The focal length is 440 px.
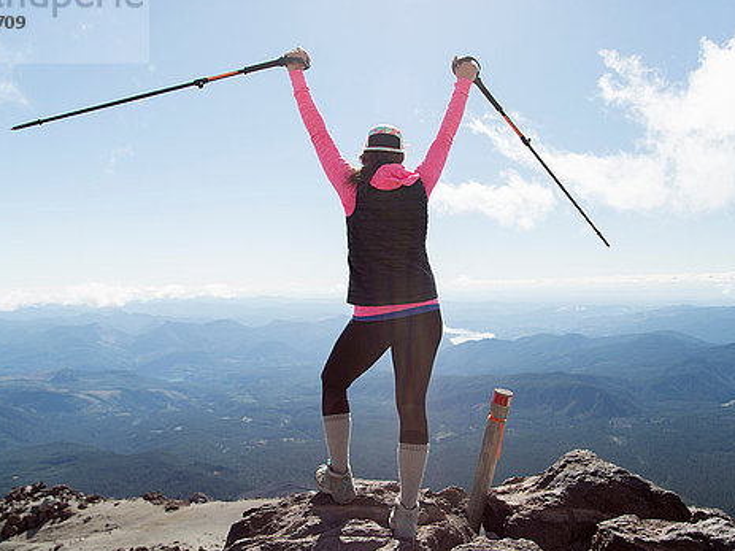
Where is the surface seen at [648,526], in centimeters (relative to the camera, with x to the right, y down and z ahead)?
(399, 354, 621)

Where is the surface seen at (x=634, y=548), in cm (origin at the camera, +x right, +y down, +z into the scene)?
(345, 351, 567)

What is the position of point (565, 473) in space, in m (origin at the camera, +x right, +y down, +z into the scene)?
(3.55, 3.52, 7.84)

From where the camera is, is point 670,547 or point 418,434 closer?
point 418,434

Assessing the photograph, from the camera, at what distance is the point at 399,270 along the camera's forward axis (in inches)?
175

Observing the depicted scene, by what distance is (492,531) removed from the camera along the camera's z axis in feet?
23.5

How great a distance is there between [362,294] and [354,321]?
0.38m

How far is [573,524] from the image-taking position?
22.8ft

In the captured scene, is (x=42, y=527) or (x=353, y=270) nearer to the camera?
(x=353, y=270)

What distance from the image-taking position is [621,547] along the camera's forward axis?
227 inches

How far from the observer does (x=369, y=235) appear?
443 cm

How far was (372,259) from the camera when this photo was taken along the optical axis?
14.6ft

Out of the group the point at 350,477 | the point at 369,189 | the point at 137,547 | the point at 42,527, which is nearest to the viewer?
the point at 369,189

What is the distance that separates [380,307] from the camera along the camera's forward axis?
14.6 ft

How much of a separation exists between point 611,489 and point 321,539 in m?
4.95

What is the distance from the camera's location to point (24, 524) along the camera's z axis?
1514 centimetres

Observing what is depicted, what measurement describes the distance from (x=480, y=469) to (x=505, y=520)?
816mm

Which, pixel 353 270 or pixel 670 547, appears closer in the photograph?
pixel 353 270

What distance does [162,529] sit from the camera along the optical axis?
1430cm

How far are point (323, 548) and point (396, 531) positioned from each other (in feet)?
3.00

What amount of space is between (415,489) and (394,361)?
1496 millimetres

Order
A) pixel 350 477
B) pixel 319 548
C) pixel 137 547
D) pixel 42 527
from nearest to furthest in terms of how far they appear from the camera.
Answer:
pixel 319 548 → pixel 350 477 → pixel 137 547 → pixel 42 527

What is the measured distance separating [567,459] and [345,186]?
734 cm
